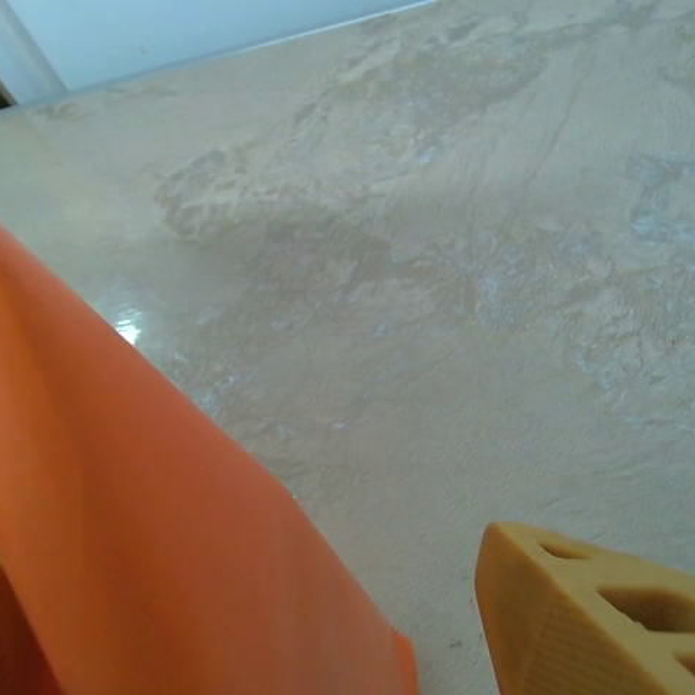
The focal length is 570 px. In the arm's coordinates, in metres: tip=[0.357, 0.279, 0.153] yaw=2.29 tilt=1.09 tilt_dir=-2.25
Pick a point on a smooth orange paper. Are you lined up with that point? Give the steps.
Smooth orange paper: pixel (168, 571)
Going straight down, the gripper lands at: (396, 646)
Offset right in the picture: about -0.006 m
Offset up in the picture: about -0.008 m (measured parallel to the ground, though from here the point appears above the landing spot)
Picture right, in the arm's axes = (cos(yaw), sin(yaw)) = (cos(2.29), sin(2.29)) = (-0.659, 0.752)
Picture up, in the arm's axes = (-sin(yaw), cos(yaw)) = (-0.752, -0.659)
Move = offset right * picture right + offset up * picture up = -0.006 * (-0.659, 0.752) + (-0.008) * (-0.752, -0.659) = (0.010, 0.001) m
Target = tip + move = (0.357, 0.279) + (0.010, 0.001) = (0.367, 0.280) m
Distance to move = sqrt(0.010^2 + 0.001^2) = 0.010 m
Lined up (within 0.02 m)? 0.010 < 0.02, so yes
